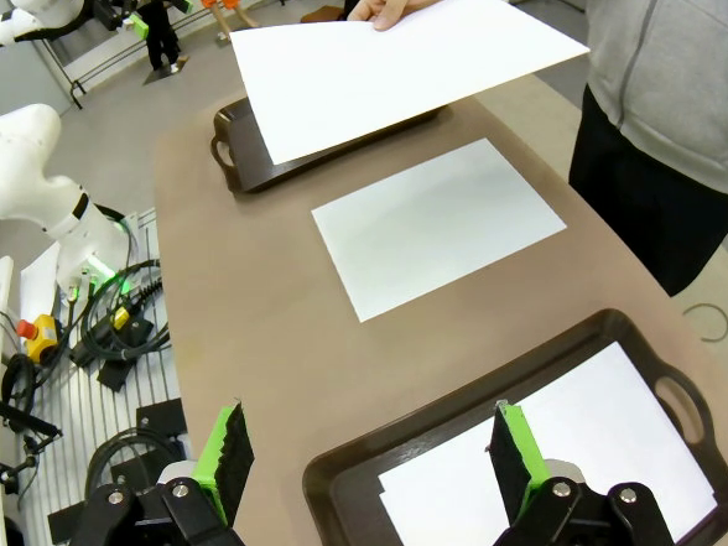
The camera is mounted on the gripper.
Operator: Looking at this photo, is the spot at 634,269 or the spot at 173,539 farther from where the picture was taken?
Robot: The spot at 634,269.
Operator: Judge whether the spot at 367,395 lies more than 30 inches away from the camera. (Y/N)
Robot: N.
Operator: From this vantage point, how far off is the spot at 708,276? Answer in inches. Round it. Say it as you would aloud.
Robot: Fifty-two inches.
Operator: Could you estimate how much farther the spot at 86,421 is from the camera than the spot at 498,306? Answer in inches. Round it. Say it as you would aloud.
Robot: Seven inches.
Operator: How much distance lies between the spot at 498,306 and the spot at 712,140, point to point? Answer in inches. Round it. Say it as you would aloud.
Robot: Fourteen inches.
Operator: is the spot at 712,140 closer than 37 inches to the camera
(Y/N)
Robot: Y.
